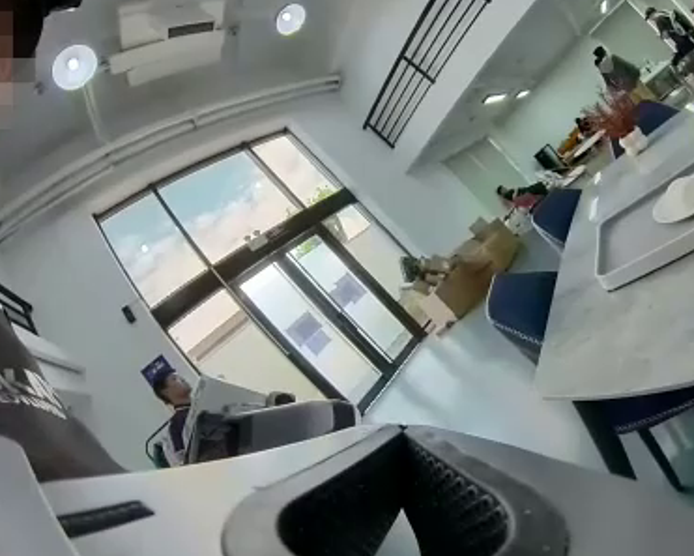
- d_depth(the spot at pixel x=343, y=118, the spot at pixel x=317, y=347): 1.6 meters.
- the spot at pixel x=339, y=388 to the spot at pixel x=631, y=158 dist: 3.5 meters.
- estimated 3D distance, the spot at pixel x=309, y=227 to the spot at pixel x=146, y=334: 2.5 meters.
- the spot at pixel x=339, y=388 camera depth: 3.5 meters.
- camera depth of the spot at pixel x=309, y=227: 4.3 meters.
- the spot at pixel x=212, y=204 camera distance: 4.0 meters.
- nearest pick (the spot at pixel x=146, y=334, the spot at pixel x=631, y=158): The spot at pixel x=631, y=158.
